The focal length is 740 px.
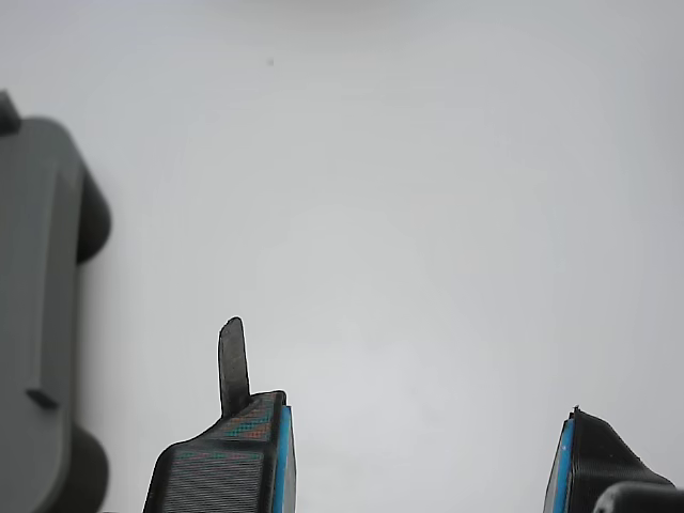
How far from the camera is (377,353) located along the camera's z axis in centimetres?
29.9

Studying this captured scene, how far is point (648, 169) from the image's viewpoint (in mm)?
335

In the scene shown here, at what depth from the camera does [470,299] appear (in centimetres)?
30.8

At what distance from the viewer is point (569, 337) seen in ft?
0.983

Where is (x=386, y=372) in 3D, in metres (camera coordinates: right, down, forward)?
(0.013, 0.040, 0.295)

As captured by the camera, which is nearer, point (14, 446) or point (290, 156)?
point (14, 446)

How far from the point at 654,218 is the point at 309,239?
163 millimetres

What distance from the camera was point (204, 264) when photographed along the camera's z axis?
1.040 feet

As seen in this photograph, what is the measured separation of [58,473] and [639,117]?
1.039 ft

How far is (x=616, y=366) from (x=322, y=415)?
125 mm

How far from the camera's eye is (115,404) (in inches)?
11.43

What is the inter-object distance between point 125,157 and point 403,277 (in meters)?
0.148

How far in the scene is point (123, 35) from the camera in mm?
379

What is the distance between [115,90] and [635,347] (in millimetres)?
287

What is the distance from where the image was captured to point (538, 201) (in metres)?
0.327

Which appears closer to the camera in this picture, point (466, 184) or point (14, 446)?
point (14, 446)

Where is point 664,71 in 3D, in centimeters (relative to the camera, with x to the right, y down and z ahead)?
(17.4, -11.4, 36.3)

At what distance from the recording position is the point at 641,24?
37.9 centimetres

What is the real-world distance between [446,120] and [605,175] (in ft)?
0.270

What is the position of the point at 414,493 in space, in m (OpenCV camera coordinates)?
(0.023, 0.085, 0.274)
